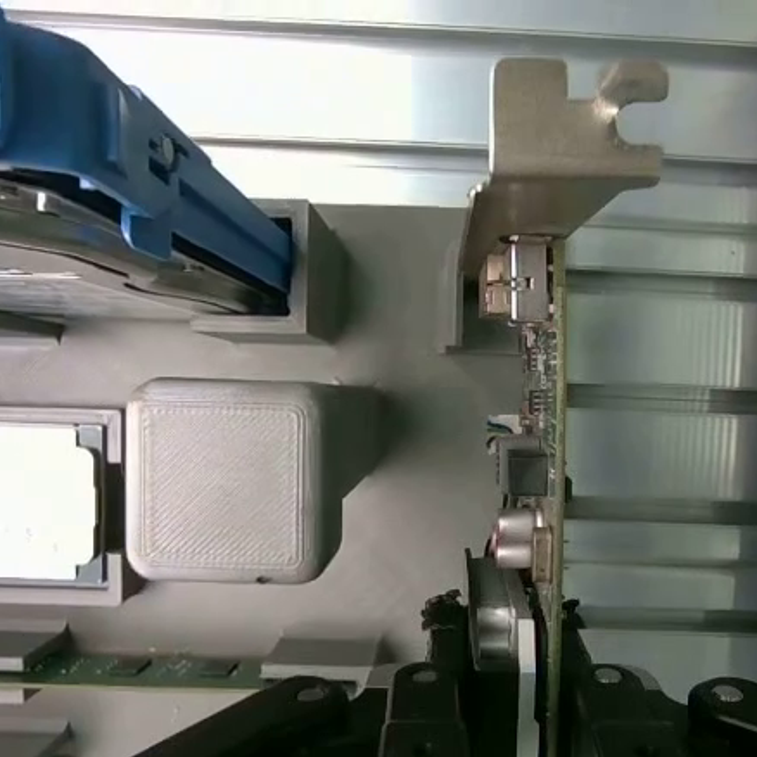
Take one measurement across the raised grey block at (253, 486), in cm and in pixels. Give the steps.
Actual span ≈ 2.8 cm
Edges: (252, 583), (256, 381)
Span in pixels = √((256 - 252)² + (583 - 381)²) = 202 px
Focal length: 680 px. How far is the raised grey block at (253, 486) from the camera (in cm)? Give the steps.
Distance = focal length · actual span / span in pixels = 680 · 2.8 / 202 = 9.4 cm
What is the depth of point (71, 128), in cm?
8.1
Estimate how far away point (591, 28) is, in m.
0.23
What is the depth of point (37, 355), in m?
0.23
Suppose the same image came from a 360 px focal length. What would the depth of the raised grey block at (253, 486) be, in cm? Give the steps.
Distance = focal length · actual span / span in pixels = 360 · 2.8 / 202 = 5.0 cm
